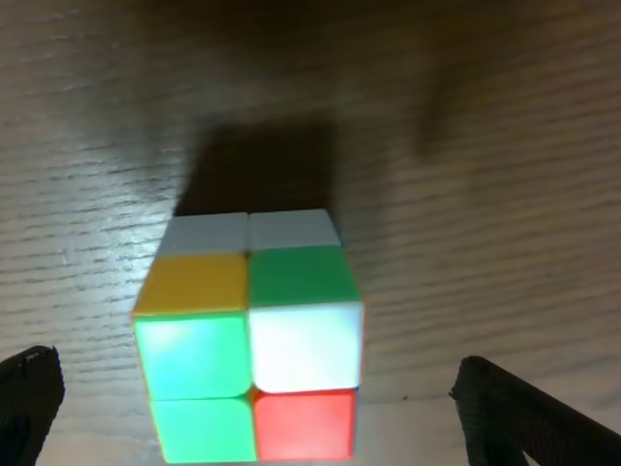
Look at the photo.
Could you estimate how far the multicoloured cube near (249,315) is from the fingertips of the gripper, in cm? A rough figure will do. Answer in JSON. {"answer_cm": 2}
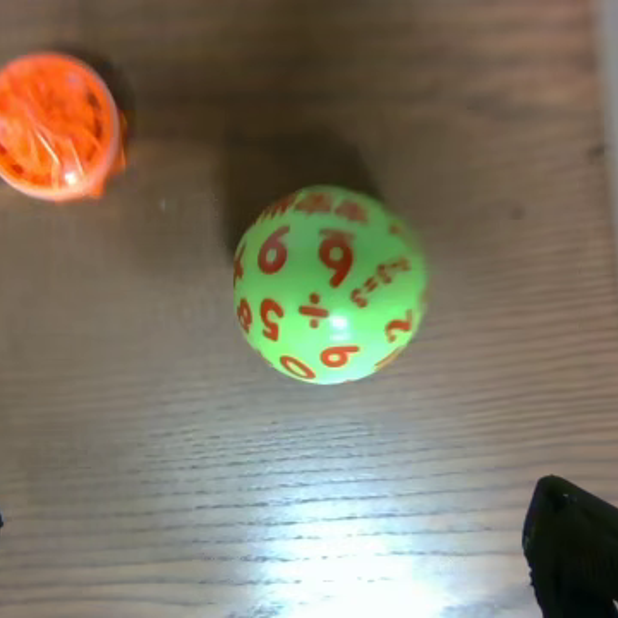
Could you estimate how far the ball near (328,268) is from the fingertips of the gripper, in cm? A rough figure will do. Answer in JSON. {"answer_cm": 8}
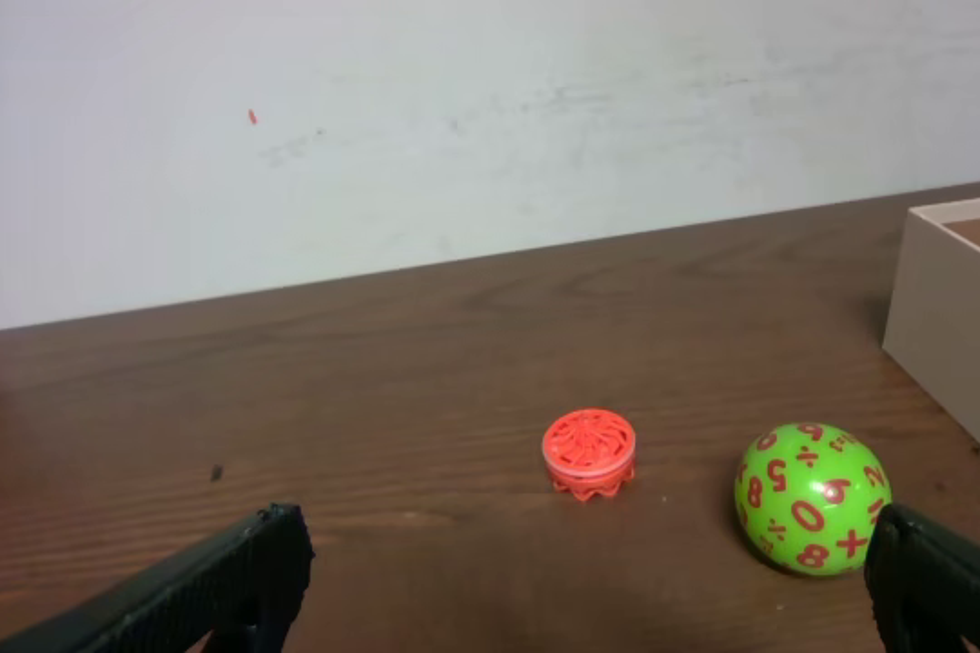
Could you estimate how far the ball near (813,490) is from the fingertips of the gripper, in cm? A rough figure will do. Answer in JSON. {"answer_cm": 17}
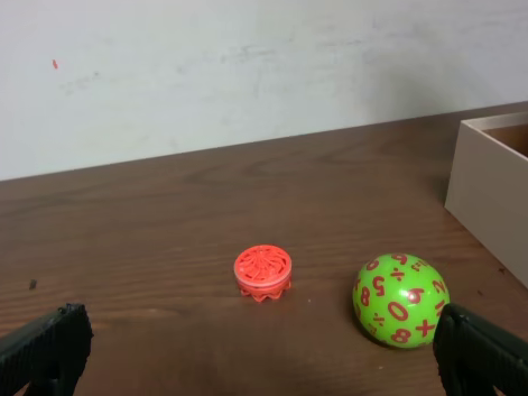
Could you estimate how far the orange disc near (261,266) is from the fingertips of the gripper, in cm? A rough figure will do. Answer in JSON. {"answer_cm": 23}
